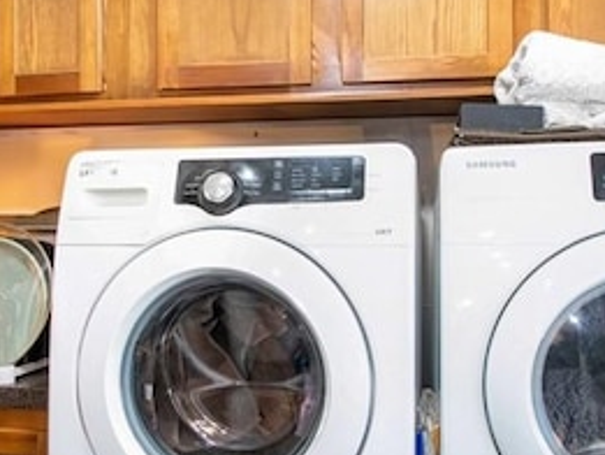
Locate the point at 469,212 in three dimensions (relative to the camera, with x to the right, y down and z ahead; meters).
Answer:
(0.27, -0.02, 1.07)

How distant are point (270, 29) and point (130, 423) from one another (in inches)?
41.2

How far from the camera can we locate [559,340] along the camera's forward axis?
108 centimetres

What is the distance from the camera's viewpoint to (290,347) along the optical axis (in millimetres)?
1206

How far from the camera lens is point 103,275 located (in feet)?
3.79

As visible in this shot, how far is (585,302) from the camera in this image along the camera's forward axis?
106 centimetres

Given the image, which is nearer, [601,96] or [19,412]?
[601,96]

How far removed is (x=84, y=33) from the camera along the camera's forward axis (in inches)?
70.1

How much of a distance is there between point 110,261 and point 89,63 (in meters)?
0.84

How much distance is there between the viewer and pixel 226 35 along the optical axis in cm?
172

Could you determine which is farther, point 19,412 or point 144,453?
point 19,412

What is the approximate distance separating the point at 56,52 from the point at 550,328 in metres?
1.46

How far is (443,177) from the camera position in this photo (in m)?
1.10

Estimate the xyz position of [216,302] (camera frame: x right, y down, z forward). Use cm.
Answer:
(-16, 14, 123)

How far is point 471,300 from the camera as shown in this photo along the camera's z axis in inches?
41.3

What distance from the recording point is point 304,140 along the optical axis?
2.02 meters

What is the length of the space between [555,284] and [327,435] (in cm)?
43

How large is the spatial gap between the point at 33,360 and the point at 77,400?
2.14ft

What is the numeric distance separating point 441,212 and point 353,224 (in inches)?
5.8

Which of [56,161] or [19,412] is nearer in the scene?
[19,412]

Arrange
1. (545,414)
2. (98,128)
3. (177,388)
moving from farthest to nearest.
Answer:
1. (98,128)
2. (177,388)
3. (545,414)

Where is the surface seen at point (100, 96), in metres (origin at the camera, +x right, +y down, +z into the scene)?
(-0.56, -0.36, 1.79)

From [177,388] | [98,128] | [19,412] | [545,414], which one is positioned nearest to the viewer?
[545,414]
